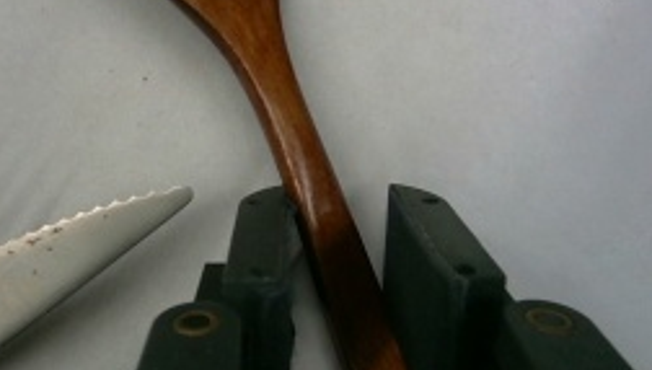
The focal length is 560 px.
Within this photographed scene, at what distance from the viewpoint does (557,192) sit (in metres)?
0.12

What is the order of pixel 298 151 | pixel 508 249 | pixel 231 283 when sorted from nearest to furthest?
pixel 231 283
pixel 298 151
pixel 508 249

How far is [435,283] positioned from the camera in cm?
7.3

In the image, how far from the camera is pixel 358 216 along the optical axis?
0.363ft

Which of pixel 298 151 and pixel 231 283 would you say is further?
pixel 298 151

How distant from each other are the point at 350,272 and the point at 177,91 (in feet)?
0.17

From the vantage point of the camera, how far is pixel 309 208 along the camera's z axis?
0.09 metres

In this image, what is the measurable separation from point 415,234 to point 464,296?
0.57 inches

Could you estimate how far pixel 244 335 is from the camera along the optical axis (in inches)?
2.58

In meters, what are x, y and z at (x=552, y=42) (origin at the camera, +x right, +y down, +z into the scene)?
(0.047, -0.030, 0.120)

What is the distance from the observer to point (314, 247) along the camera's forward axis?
0.294 ft

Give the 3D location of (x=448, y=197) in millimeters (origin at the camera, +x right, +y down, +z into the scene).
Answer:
(25, 3, 115)

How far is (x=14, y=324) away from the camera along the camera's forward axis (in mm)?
88

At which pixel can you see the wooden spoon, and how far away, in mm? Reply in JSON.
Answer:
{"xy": [262, 50], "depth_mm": 93}

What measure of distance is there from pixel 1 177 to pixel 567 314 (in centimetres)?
10.3

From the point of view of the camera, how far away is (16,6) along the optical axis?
111mm

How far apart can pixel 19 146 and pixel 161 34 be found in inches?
1.42

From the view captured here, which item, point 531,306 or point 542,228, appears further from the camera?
point 542,228
